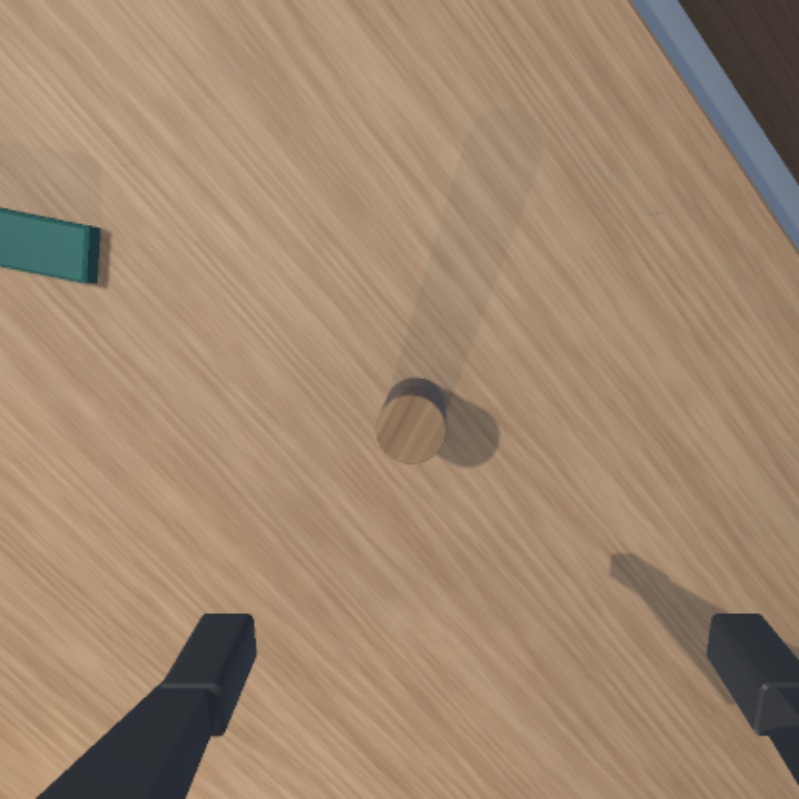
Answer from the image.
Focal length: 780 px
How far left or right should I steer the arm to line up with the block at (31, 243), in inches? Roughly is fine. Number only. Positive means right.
-7
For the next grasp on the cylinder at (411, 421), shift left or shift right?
left
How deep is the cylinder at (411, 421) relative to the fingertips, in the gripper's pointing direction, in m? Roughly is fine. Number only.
0.17
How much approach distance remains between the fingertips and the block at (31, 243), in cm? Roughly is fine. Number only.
21
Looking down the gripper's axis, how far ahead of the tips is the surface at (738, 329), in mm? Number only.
220
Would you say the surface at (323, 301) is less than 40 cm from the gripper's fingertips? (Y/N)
Y
